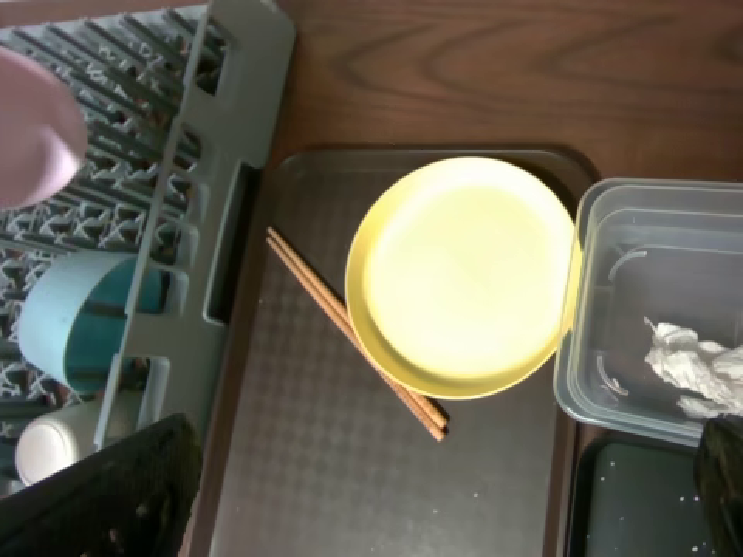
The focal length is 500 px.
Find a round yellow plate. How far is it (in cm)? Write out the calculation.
Pixel: (457, 268)
Opposite edges: (437, 397), (475, 158)
Apparent span = √((475 - 437)² + (397 - 158)²) = 242 px
Actual span ≈ 18.8 cm
Depth = focal length × actual span / apparent span = 500 × 18.8 / 242 = 38.8 cm
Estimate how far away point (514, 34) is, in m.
0.429
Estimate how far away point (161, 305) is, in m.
0.400
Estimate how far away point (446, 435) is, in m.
0.375
